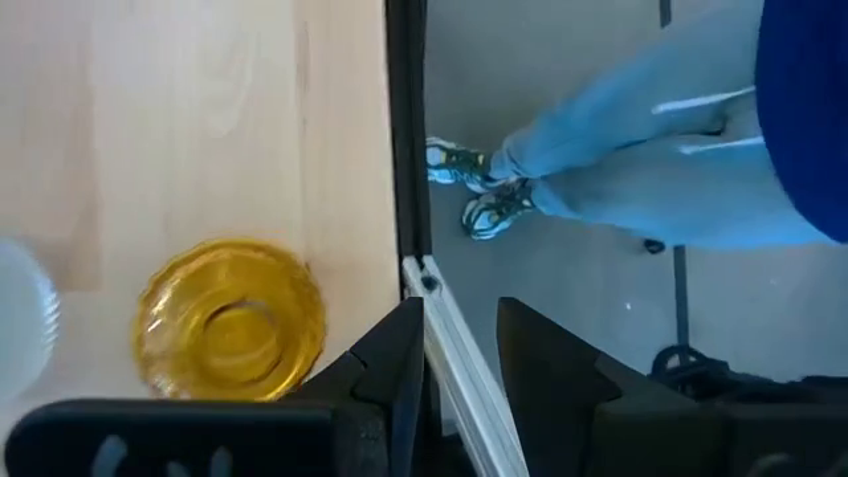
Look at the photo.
### Do you know how far the fingertips are from the amber vase?
[A] 7.6 centimeters
[B] 3.9 centimeters
A

